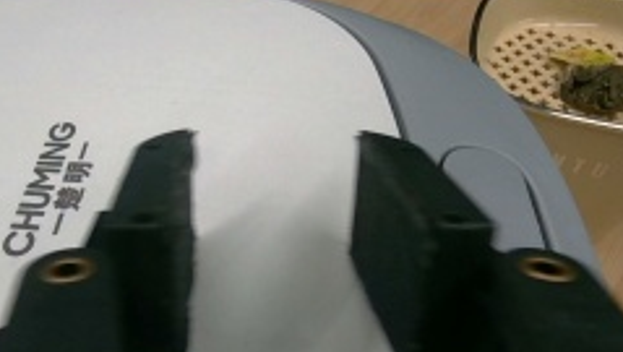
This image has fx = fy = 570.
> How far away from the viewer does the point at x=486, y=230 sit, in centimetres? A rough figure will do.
It's roughly 8 cm from the lens.
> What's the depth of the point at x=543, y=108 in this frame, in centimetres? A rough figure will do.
Close to 33 cm.
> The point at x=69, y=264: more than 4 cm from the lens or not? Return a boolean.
true
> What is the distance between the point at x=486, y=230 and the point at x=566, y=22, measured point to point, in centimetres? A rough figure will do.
I'd say 40 cm.
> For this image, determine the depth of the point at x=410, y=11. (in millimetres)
Roughly 623 mm.
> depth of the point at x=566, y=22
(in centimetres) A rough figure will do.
The camera is 43 cm from the point at x=566, y=22.
